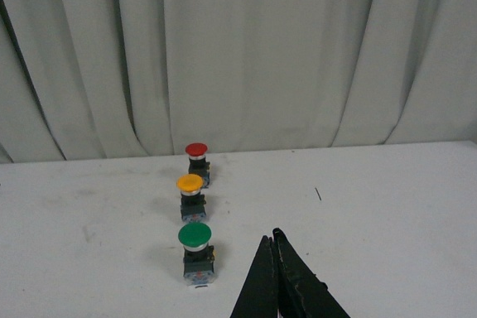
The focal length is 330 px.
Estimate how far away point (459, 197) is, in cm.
54.6
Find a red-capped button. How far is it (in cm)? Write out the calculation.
Pixel: (195, 149)
Edges: (185, 149), (207, 149)
Apparent size = 207 − 185 = 22 px
Physical size ≈ 3.7 cm
Depth = focal length × physical size ÷ apparent size = 330 × 3.7 ÷ 22 = 55.5 cm
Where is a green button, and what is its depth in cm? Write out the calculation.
Pixel: (195, 233)
Edges: (181, 241), (208, 227)
Apparent size = √((208 − 181)² + (241 − 227)²) = 30 px
Physical size ≈ 3.6 cm
Depth = focal length × physical size ÷ apparent size = 330 × 3.6 ÷ 30 = 39.6 cm
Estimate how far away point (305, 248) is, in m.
0.46
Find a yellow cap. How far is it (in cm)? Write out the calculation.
Pixel: (191, 182)
Edges: (176, 183), (203, 183)
Apparent size = 203 − 176 = 27 px
Physical size ≈ 3.8 cm
Depth = focal length × physical size ÷ apparent size = 330 × 3.8 ÷ 27 = 46.4 cm
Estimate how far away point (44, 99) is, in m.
0.59
